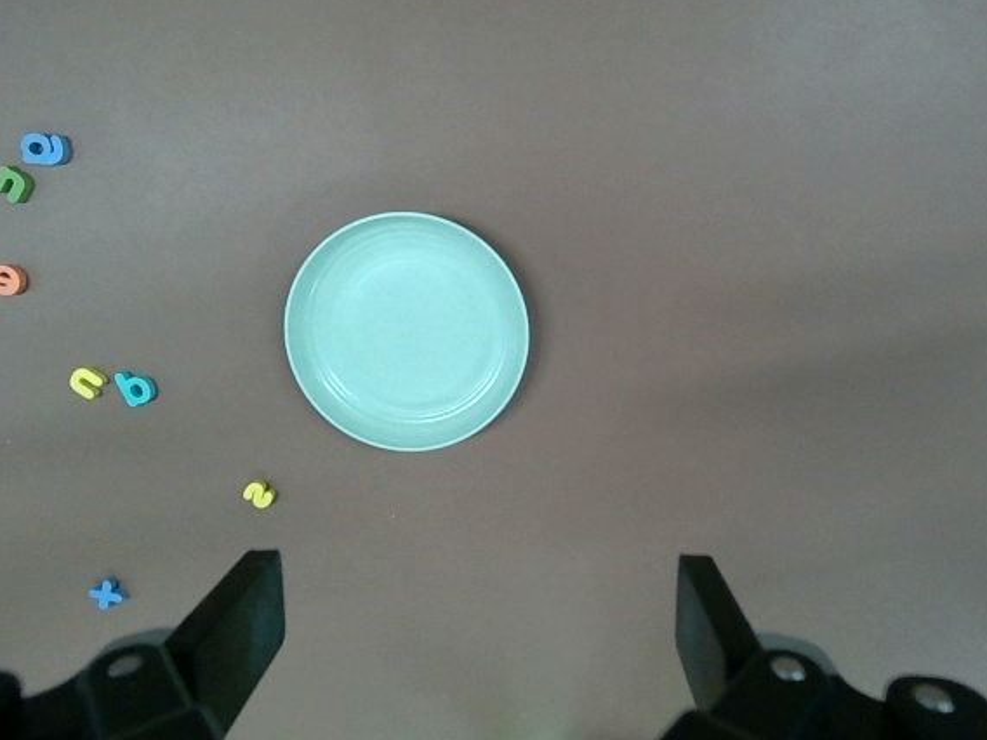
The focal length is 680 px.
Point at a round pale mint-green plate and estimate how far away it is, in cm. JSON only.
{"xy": [405, 322], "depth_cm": 56.4}
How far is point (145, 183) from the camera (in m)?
0.547
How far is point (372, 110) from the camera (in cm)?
53.3
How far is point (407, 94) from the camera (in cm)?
53.1
